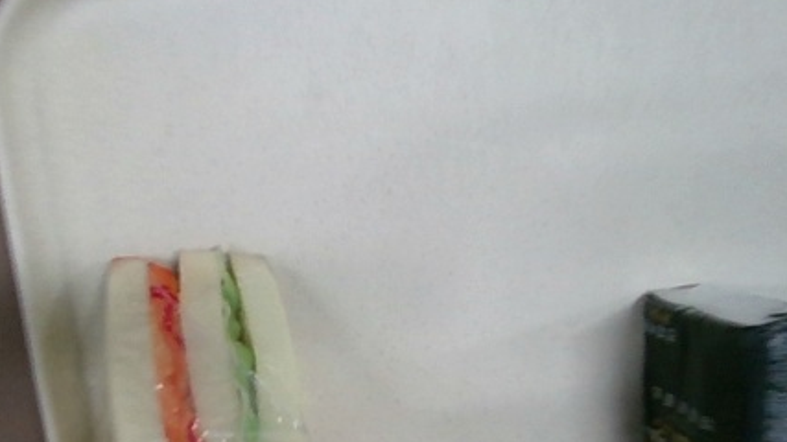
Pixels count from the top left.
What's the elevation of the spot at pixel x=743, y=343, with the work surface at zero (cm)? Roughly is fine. 5 cm
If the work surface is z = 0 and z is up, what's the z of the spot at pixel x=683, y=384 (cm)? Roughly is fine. 3 cm
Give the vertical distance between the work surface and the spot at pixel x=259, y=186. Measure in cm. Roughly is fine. 0 cm
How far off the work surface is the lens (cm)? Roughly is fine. 22 cm
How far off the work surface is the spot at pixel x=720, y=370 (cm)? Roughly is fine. 4 cm
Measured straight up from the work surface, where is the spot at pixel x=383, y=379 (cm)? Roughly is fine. 0 cm
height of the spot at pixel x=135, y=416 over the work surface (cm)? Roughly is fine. 5 cm
